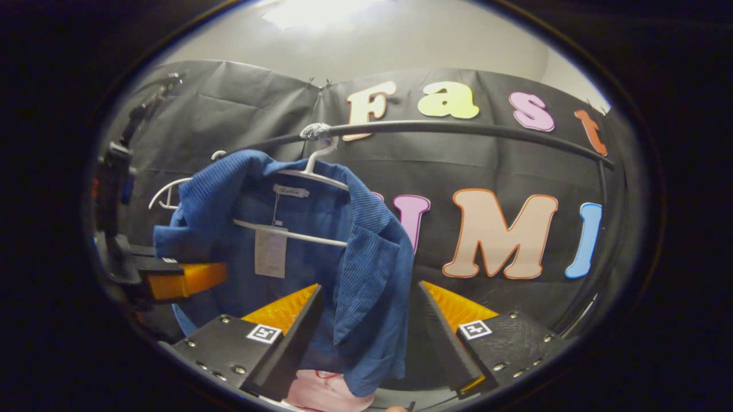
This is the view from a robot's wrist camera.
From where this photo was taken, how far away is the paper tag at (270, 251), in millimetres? 230 mm
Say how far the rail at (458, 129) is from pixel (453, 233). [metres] 0.409 m
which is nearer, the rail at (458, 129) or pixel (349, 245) the rail at (458, 129)
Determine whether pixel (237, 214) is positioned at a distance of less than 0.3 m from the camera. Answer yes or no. yes
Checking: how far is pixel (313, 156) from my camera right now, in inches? 9.9 in
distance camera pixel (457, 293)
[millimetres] 495 mm
